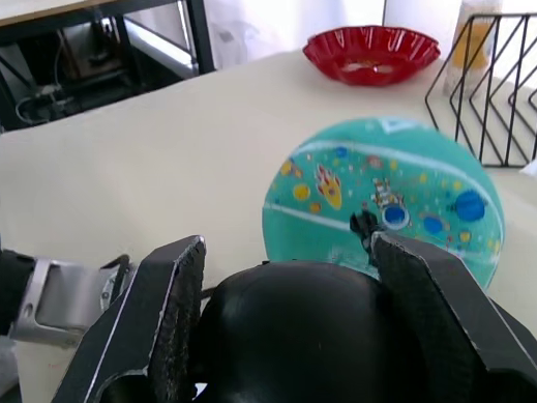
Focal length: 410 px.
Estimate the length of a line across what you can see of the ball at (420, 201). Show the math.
Real size ≈ 15.9 cm
Endpoints: (271, 183), (502, 211)
Size in pixels = √((502 − 271)² + (211 − 183)²) = 233 px
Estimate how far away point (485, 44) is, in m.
0.576
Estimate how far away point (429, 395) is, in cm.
6.9
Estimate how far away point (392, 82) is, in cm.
68.9
